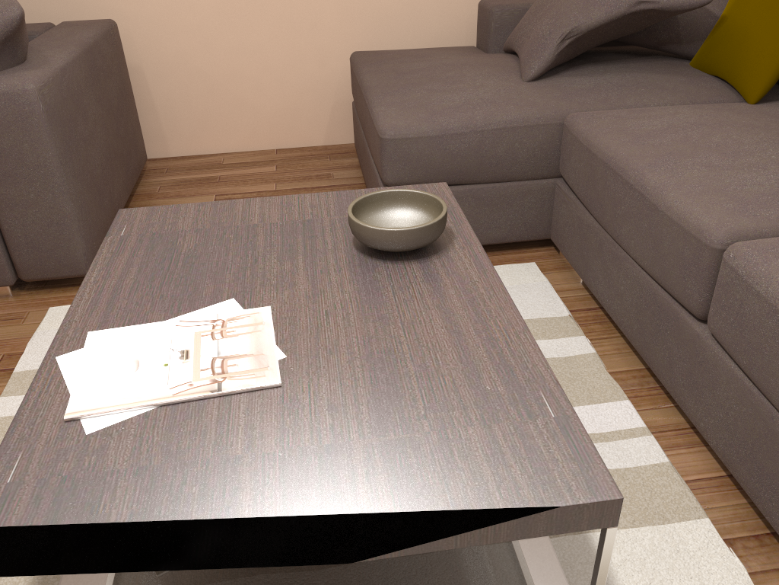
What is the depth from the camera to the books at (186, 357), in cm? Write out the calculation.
Opposite edges: (70, 388), (275, 352)
Real size across the line of sight ~ 36.0 cm
Apparent size = sqrt((275 - 70)**2 + (388 - 352)**2) = 208 px
Focal length ~ 670 px
Depth = focal length * real size / apparent size = 670 * 36.0 / 208 = 116.0 cm
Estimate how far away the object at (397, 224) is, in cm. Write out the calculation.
Opposite edges: (348, 222), (447, 218)
Real size across the line of sight ~ 22.1 cm
Apparent size = sqrt((447 - 348)**2 + (222 - 218)**2) = 99 px
Depth = focal length * real size / apparent size = 670 * 22.1 / 99 = 149.6 cm
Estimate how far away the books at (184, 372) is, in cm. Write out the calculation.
Opposite edges: (65, 412), (285, 356)
Real size across the line of sight ~ 39.4 cm
Apparent size = sqrt((285 - 65)**2 + (412 - 356)**2) = 227 px
Depth = focal length * real size / apparent size = 670 * 39.4 / 227 = 116.3 cm
